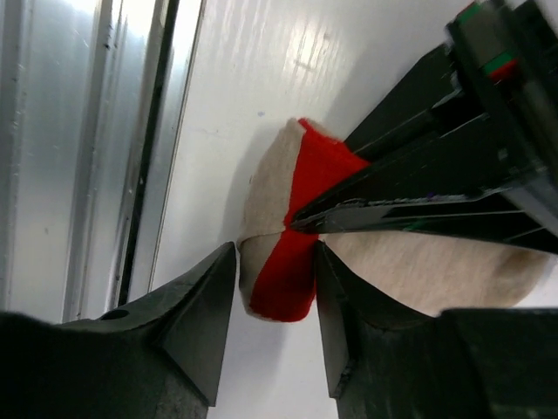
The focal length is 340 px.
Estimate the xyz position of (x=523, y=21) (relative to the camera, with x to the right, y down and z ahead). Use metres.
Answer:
(0.066, -0.051, 0.094)

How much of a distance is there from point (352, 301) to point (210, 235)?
0.09 metres

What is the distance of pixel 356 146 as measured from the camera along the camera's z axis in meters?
0.12

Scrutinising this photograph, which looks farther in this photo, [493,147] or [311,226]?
[311,226]

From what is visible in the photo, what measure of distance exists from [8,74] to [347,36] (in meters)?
0.13

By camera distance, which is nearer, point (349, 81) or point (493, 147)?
point (493, 147)

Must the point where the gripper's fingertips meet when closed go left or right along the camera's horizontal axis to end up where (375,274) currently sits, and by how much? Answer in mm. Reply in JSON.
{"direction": "right", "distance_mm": 50}

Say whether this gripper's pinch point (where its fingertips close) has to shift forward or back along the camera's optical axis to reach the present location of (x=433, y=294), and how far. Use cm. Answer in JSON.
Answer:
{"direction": "forward", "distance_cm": 3.5}

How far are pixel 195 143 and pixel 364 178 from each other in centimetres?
7.2

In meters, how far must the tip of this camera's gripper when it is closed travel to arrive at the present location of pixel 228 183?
0.04

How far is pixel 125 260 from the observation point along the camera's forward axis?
0.500 feet

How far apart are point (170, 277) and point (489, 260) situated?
0.17m

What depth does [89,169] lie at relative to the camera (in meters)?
0.14

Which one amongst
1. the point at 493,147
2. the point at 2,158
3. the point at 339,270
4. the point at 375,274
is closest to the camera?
the point at 493,147

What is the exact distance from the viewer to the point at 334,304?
8.8 centimetres

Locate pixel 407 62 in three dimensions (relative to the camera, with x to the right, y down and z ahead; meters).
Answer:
(0.054, -0.064, 0.150)

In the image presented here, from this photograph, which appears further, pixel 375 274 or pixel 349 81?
pixel 375 274

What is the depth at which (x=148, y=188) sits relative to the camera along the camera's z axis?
145 mm

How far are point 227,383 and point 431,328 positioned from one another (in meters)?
0.17

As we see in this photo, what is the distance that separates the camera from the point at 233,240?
0.523 ft

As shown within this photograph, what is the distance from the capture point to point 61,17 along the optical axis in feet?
0.40

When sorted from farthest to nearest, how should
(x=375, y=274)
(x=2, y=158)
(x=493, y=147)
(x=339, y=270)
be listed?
(x=375, y=274)
(x=2, y=158)
(x=339, y=270)
(x=493, y=147)

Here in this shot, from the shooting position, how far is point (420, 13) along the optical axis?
145 millimetres

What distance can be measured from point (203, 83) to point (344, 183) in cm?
7.0

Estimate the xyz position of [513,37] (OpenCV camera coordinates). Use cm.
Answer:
(6.1, -4.6, 9.1)

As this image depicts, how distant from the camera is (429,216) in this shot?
13.0cm

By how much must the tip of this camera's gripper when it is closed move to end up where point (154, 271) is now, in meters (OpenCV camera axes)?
(-0.055, 0.011, 0.008)
